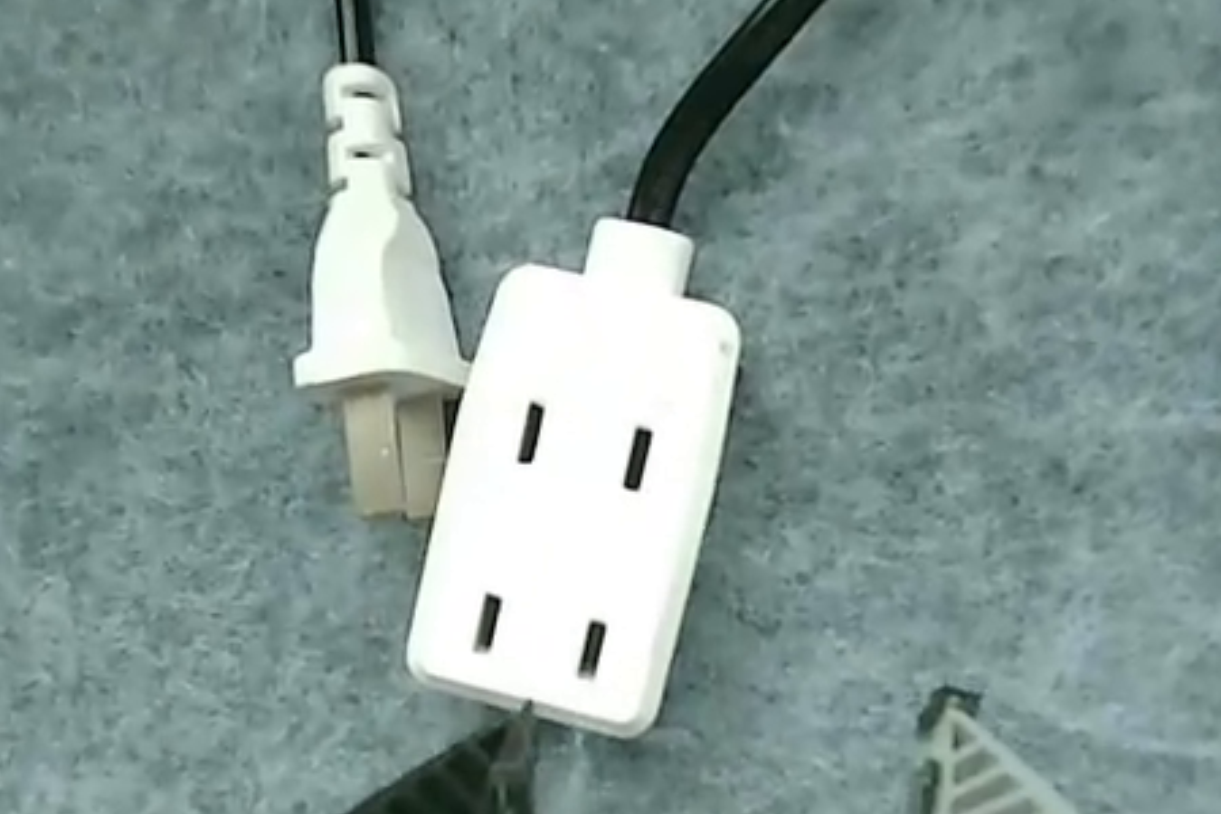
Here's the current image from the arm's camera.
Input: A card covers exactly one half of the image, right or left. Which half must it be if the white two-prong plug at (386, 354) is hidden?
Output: Left
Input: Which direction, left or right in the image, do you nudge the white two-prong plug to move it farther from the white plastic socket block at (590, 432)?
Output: Left
